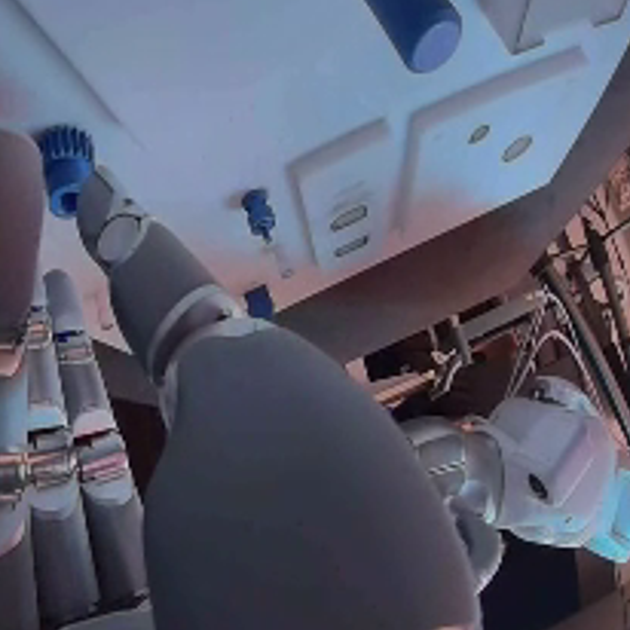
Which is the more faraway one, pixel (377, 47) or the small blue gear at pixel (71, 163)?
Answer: Pixel (377, 47)
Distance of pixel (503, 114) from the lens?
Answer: Around 21.8 cm
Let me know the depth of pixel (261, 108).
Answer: Around 15.6 cm
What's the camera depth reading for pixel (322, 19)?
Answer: Around 12.0 cm
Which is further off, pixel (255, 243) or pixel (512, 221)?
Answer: Pixel (512, 221)
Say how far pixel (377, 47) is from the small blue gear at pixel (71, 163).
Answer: Around 12.2 cm
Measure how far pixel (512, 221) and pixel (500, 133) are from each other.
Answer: Around 20.2 cm
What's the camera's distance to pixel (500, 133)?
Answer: Around 23.3 cm
